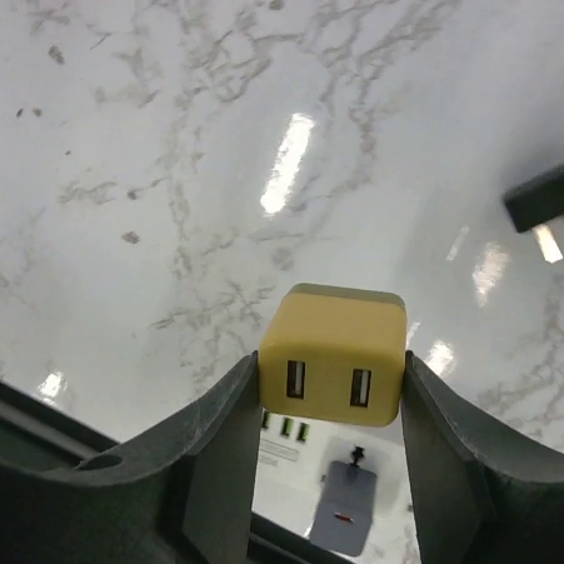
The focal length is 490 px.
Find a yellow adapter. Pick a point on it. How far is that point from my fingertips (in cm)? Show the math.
Where the fingertips would meet: at (331, 369), depth: about 14.9 cm
Yellow adapter: at (330, 363), depth: about 13.3 cm
Forward = object depth - fingertip depth = 13.3 - 14.9 = -1.6 cm
Right of the fingertips: about 0.0 cm
Down from the fingertips: about -0.4 cm
Straight-line distance = sqrt(forward^2 + right^2 + down^2) = sqrt((-1.6)^2 + 0.0^2 + (-0.4)^2) = 1.6 cm
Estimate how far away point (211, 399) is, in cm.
10.7
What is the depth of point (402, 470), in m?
0.261
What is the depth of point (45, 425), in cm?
34.3
